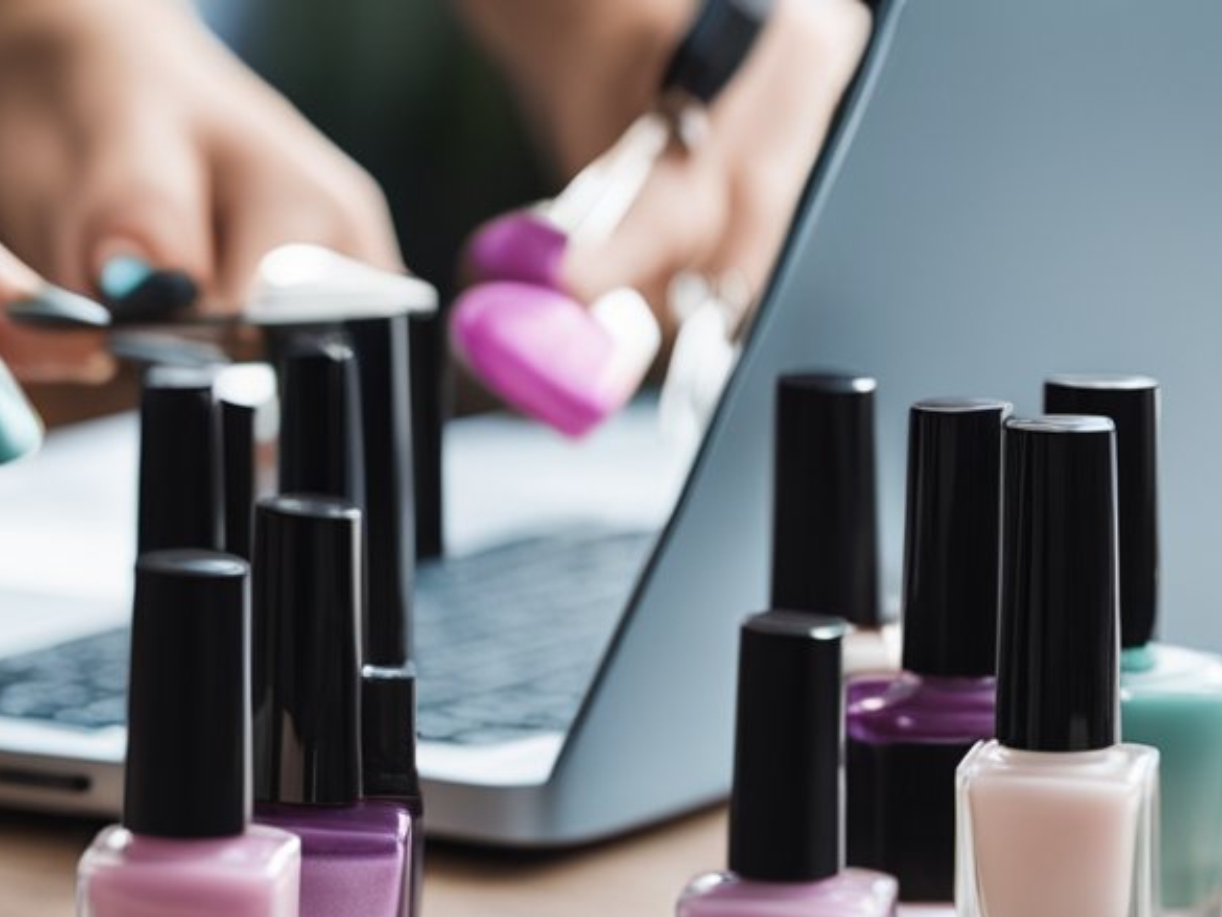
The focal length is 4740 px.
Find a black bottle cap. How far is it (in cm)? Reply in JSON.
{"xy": [1058, 585], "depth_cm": 66.8}
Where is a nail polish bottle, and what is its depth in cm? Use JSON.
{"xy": [1058, 759], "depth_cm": 67.6}
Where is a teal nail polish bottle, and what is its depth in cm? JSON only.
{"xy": [1168, 686], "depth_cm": 71.8}
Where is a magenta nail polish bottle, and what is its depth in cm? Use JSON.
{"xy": [186, 872], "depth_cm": 63.4}
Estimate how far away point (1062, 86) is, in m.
0.76
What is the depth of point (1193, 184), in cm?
79.3
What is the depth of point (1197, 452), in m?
0.82
